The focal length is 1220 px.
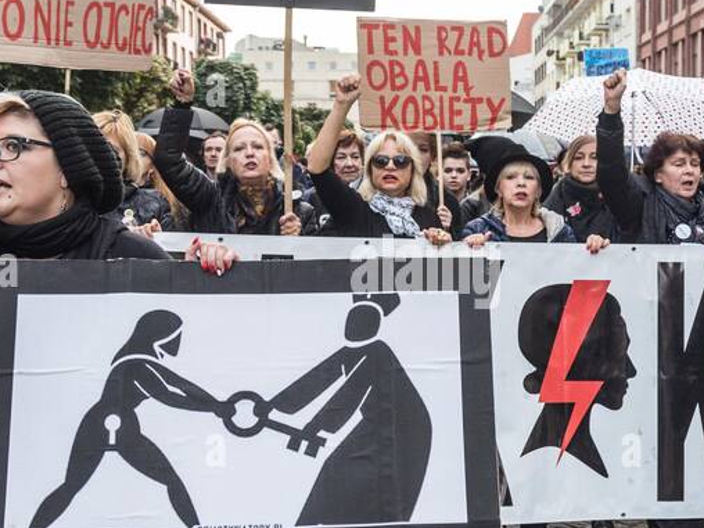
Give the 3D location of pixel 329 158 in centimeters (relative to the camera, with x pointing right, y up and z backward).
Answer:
(-9, 42, -495)

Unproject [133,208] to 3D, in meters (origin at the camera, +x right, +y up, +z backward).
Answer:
(-1.15, 0.29, -6.60)

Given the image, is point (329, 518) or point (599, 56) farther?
point (599, 56)

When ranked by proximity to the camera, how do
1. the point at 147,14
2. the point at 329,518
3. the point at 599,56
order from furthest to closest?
1. the point at 599,56
2. the point at 147,14
3. the point at 329,518

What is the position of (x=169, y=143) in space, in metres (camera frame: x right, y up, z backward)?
(-0.76, 0.50, -5.20)

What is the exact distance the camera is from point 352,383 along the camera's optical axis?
2.58m

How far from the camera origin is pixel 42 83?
2500 cm

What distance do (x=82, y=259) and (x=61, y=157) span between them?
0.69ft

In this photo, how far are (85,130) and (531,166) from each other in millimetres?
3045

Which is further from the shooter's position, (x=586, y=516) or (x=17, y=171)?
(x=586, y=516)

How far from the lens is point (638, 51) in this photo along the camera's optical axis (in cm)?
6717

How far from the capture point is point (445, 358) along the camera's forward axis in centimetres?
260

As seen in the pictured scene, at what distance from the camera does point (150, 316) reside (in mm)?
2551

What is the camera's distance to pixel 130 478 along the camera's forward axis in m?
2.46

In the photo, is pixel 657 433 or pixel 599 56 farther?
pixel 599 56

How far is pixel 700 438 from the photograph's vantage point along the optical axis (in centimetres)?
482

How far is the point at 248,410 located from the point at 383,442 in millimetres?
286

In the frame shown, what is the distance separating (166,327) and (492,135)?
192 inches

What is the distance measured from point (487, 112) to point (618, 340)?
2397 millimetres

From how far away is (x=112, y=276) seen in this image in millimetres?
2543

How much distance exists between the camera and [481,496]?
2507mm

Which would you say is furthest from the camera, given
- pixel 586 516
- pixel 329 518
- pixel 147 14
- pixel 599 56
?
pixel 599 56

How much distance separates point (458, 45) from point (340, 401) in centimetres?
458
